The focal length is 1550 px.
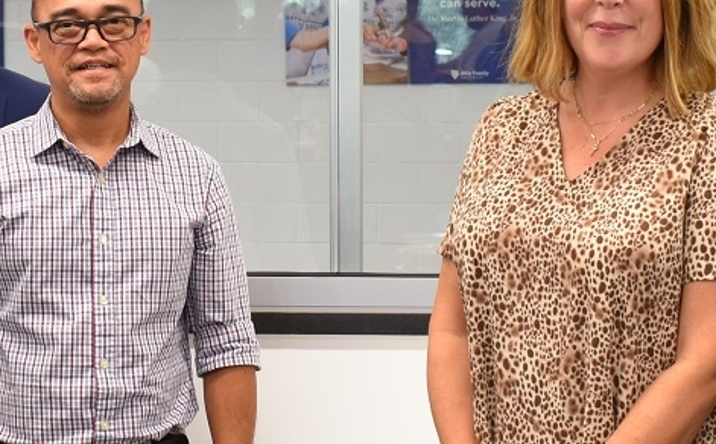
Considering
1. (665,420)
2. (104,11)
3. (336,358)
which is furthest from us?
(336,358)

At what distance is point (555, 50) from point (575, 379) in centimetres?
47

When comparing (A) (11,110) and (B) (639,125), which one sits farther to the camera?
(A) (11,110)

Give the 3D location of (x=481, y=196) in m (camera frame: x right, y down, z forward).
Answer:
(0.18, -0.04, 2.25)

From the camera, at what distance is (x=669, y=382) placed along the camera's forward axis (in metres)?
2.07

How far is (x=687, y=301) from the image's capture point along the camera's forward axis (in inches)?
82.8

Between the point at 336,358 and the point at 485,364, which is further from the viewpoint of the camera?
the point at 336,358

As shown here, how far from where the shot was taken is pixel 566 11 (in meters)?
2.19

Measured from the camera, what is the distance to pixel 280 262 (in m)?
3.95

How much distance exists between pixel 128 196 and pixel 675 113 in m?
0.90

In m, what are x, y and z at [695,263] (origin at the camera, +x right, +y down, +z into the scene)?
(0.45, 0.06, 2.09)

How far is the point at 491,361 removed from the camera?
2235 millimetres

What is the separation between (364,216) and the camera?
3.97m

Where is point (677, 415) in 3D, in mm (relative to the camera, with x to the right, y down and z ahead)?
(422, 256, 2065)

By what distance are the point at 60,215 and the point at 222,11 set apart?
1.63 metres

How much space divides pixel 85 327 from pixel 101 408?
13 centimetres

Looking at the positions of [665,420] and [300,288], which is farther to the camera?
[300,288]

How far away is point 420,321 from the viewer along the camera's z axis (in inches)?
142

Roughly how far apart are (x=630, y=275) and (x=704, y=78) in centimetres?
31

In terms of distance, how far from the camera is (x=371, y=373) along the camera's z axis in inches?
141

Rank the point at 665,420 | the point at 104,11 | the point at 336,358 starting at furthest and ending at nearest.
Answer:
1. the point at 336,358
2. the point at 104,11
3. the point at 665,420

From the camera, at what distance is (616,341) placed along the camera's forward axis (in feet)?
6.94

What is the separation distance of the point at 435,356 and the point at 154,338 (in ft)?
1.63
